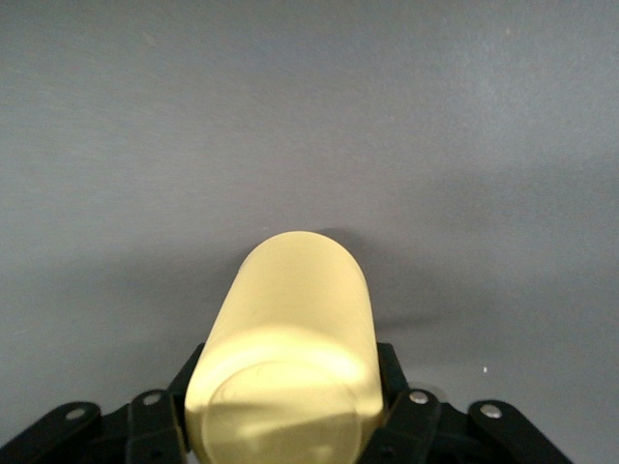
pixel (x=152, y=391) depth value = 12 cm.
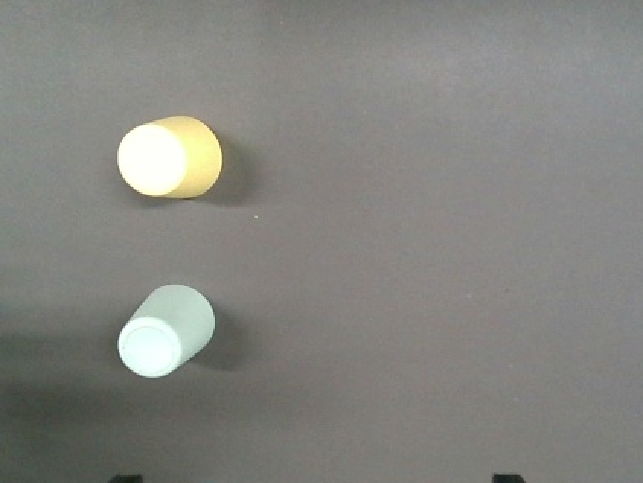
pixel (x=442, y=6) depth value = 54 cm.
